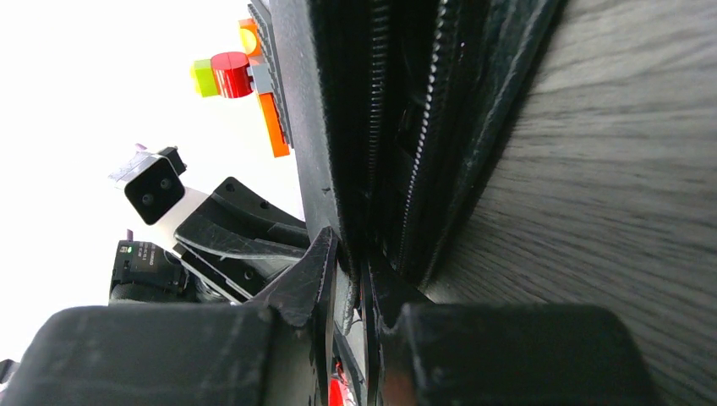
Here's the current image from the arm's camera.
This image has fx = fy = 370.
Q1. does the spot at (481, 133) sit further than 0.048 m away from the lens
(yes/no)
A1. Yes

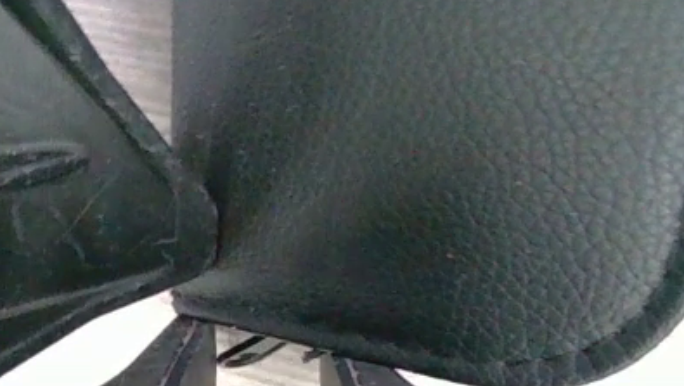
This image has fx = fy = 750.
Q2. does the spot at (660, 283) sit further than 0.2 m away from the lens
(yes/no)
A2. No

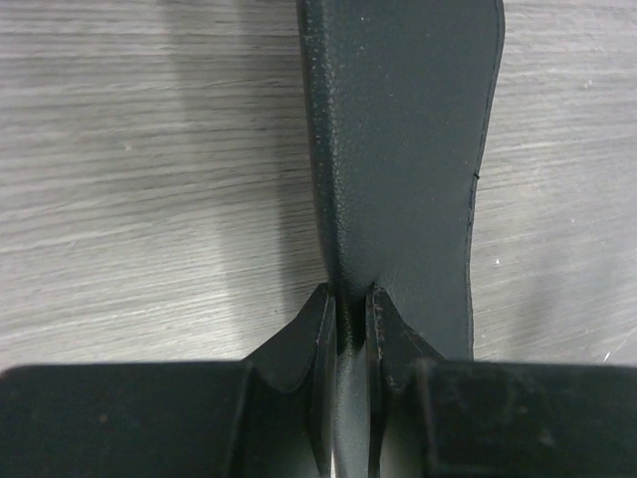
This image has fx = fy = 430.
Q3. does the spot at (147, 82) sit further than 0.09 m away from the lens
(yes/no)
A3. Yes

